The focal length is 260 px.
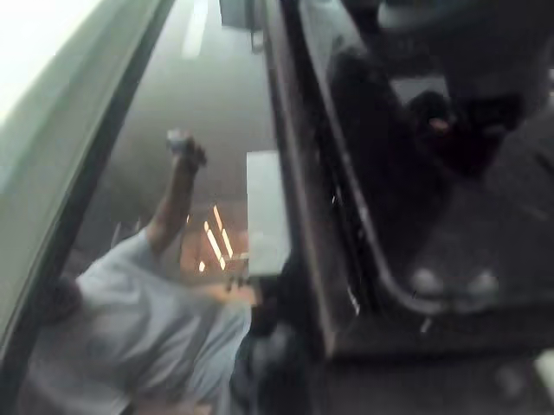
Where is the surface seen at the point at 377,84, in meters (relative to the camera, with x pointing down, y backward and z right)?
(-0.030, -0.059, 0.024)

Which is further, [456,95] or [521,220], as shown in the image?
[456,95]

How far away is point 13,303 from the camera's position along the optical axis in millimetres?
67

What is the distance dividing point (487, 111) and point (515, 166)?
0.016 meters

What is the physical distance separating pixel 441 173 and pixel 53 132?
5.06 inches

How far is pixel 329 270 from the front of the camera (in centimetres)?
4.0

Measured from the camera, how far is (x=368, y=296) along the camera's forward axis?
0.037 meters

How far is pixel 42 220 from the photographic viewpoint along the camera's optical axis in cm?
8.3

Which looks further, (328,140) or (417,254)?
(328,140)

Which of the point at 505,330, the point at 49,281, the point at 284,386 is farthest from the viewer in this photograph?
the point at 49,281

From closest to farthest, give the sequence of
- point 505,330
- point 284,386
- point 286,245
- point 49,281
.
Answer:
point 505,330 < point 284,386 < point 49,281 < point 286,245

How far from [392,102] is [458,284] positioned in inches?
1.57

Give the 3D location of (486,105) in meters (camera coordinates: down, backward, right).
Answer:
(-0.026, -0.061, 0.050)

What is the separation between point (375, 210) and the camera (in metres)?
0.042

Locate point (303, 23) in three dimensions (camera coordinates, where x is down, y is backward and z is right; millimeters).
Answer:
(-48, -64, 8)

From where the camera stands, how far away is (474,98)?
6.1 cm

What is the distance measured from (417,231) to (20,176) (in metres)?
0.112

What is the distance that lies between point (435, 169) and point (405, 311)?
2.7cm

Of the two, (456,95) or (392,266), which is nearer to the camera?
(392,266)

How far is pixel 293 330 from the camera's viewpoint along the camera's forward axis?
71mm

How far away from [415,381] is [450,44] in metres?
0.063

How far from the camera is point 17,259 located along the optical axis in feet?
0.240

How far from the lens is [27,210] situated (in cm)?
8.0
